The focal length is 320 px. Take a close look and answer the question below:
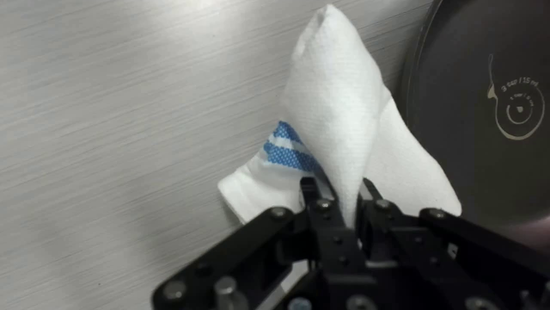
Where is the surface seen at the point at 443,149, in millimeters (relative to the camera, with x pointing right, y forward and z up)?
(158, 299, 6)

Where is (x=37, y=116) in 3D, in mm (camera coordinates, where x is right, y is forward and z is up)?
(-192, 254, 32)

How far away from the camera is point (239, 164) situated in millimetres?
281

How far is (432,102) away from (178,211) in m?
0.250

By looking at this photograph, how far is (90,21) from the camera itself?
0.252 meters

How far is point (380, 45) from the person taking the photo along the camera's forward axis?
0.289m

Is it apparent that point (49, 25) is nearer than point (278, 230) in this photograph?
No

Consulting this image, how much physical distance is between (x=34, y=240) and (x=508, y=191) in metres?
0.434

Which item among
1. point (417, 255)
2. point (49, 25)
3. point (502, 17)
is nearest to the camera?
point (417, 255)

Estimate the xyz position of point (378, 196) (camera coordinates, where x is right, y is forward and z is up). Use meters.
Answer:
(0.046, 0.141, -0.018)

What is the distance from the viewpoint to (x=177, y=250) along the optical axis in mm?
281

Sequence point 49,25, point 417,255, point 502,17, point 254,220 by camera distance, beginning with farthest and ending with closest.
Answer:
point 502,17, point 49,25, point 254,220, point 417,255

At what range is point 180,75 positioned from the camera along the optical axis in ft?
0.874

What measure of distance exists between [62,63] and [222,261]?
246 millimetres

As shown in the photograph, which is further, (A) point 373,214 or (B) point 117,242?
(B) point 117,242

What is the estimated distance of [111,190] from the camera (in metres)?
0.268

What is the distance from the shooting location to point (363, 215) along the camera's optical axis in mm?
134

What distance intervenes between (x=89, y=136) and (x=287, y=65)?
0.177 m

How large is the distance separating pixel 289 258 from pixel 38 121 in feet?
0.810

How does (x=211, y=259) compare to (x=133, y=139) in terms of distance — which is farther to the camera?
(x=133, y=139)

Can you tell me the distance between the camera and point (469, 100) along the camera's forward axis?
29.6 centimetres

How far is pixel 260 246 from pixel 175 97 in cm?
20.1

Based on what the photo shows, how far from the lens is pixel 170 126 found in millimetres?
269
